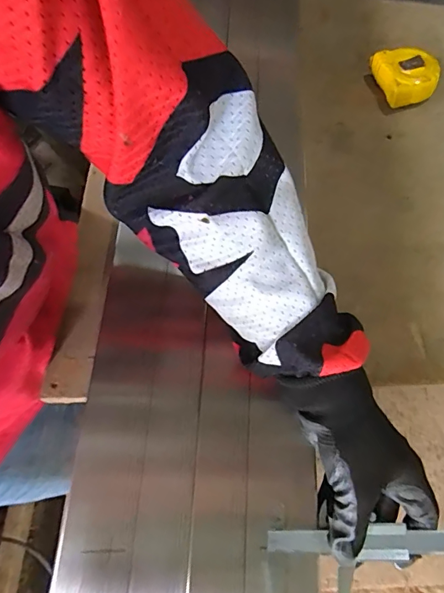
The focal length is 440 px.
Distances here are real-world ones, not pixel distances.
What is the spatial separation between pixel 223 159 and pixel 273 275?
86 mm

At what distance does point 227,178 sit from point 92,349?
279 mm

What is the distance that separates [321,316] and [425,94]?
0.41 m

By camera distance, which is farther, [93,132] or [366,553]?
[366,553]

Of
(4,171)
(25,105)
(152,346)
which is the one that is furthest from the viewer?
(152,346)

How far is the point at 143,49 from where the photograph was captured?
218mm

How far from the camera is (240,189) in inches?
11.42

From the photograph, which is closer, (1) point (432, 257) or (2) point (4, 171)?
(2) point (4, 171)

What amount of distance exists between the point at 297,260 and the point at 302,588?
24.9cm

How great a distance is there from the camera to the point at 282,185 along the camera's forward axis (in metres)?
0.30

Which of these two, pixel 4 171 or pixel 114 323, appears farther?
pixel 114 323

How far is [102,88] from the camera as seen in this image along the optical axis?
0.23m

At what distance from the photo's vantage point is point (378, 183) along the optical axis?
0.52 metres

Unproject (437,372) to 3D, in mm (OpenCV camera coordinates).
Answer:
(219, 76, 420)

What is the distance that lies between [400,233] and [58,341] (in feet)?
1.29

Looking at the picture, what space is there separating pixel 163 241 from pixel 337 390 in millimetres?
167

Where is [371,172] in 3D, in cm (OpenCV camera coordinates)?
(19.1, -15.9, 52.2)

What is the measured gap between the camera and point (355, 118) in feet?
1.80

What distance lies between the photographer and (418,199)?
497mm

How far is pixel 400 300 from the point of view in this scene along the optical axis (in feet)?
1.49

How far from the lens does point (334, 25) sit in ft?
2.09

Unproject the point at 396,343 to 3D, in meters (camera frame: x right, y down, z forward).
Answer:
(0.183, 0.047, 0.438)

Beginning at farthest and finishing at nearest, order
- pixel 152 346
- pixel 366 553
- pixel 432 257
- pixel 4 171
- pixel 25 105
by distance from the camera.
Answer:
pixel 152 346
pixel 432 257
pixel 366 553
pixel 4 171
pixel 25 105
